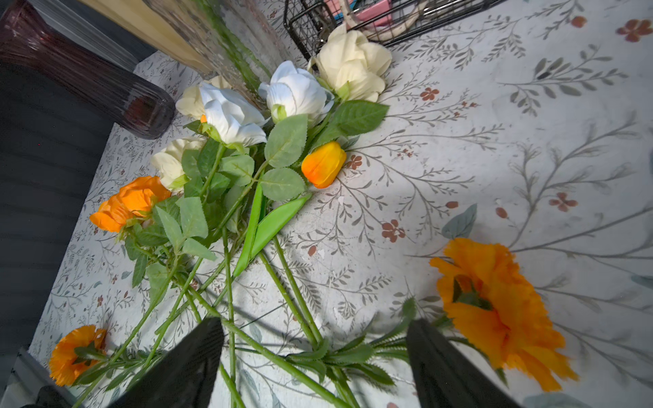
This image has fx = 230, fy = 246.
1. Farther one, the spot at (177, 21) or the marigold at (495, 310)?
the spot at (177, 21)
2. Farther one, the spot at (360, 57) or the spot at (555, 207)?
the spot at (360, 57)
3. Farther one, the spot at (455, 276) or the spot at (453, 166)?
the spot at (453, 166)
4. Farther one, the spot at (245, 107) or the spot at (468, 136)?
the spot at (245, 107)
